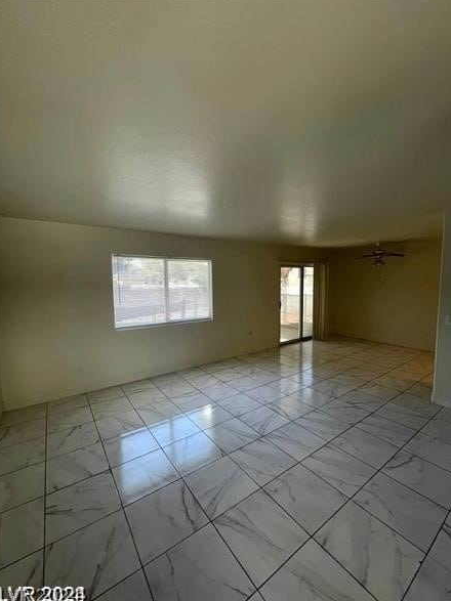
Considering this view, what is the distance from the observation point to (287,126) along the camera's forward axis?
1.32 metres

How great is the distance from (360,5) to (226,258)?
4.16 meters

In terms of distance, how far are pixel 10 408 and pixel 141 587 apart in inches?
112

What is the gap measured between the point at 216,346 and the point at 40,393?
2778 mm

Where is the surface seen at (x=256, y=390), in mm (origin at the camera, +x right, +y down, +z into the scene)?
(440, 1278, 3562)

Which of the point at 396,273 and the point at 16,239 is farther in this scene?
the point at 396,273

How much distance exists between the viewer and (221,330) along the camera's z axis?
16.2ft

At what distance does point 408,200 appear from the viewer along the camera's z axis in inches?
103

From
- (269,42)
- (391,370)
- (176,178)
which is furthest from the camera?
(391,370)

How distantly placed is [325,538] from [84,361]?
3.34 m

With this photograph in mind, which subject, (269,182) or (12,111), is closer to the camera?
(12,111)

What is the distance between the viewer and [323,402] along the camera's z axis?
3179 millimetres

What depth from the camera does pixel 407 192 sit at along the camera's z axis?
7.87ft

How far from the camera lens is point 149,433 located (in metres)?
2.59

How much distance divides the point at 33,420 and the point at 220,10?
12.3ft

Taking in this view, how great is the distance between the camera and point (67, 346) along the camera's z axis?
3.41m

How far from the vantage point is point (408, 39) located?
0.85 meters

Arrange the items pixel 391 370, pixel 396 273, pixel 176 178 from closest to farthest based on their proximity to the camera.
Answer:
pixel 176 178, pixel 391 370, pixel 396 273

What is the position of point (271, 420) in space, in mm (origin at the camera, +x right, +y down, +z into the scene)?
(503, 1330, 2789)

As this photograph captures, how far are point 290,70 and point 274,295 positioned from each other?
4886 mm

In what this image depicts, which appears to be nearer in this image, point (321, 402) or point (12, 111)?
point (12, 111)

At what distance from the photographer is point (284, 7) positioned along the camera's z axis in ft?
2.44

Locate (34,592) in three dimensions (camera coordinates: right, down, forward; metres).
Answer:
(-0.96, 1.47, 1.26)
